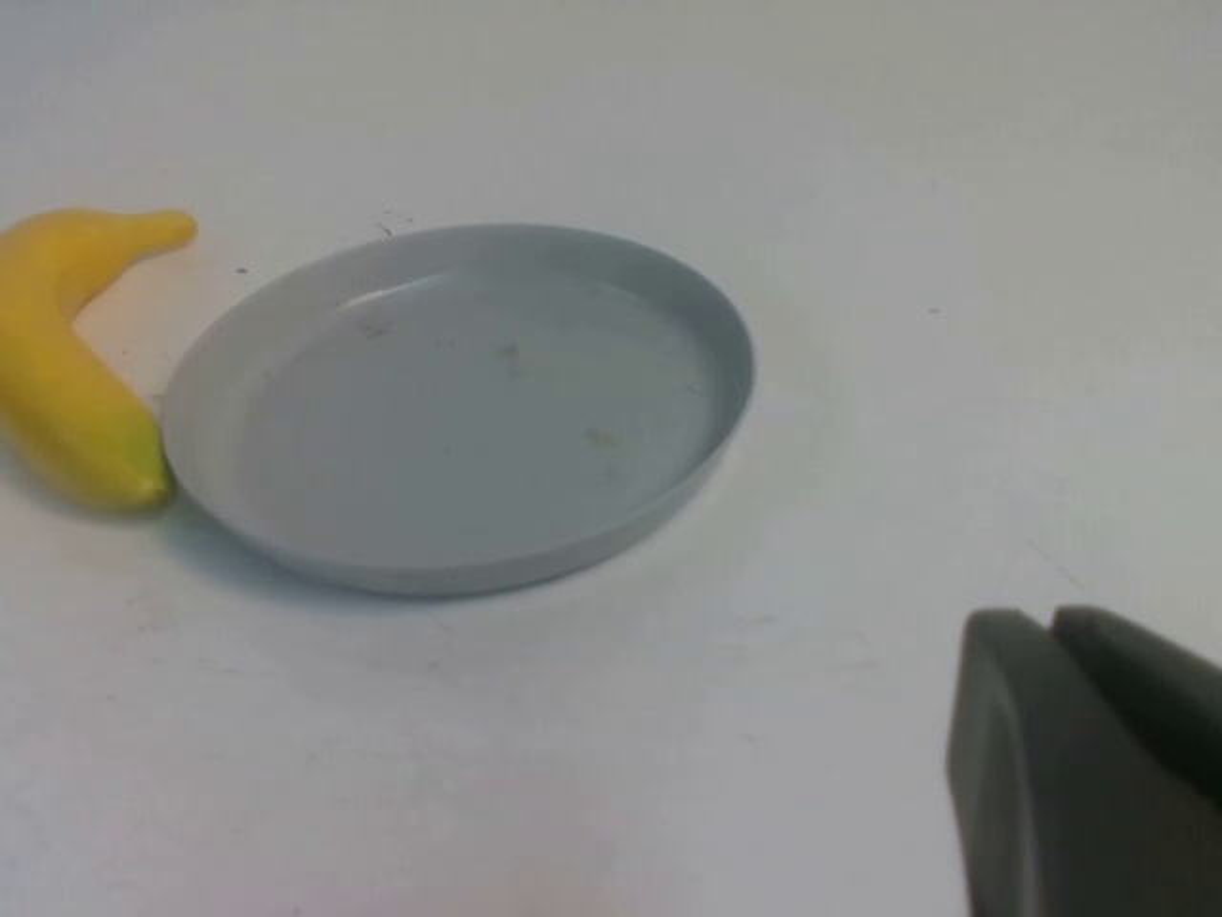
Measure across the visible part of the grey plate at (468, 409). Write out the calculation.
True size: about 19.2 cm
Edges: (167, 447), (753, 374)
Size in the image = sqrt((753 - 167)^2 + (447 - 374)^2) = 591 px
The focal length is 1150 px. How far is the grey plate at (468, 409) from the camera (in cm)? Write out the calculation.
Distance from the camera = focal length * true size / size in the image = 1150 * 19.2 / 591 = 37.4 cm
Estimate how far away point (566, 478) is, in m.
0.37
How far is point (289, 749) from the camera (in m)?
0.29
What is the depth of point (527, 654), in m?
0.32
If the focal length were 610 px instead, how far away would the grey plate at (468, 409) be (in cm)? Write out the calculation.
Distance from the camera = focal length * true size / size in the image = 610 * 19.2 / 591 = 19.8 cm
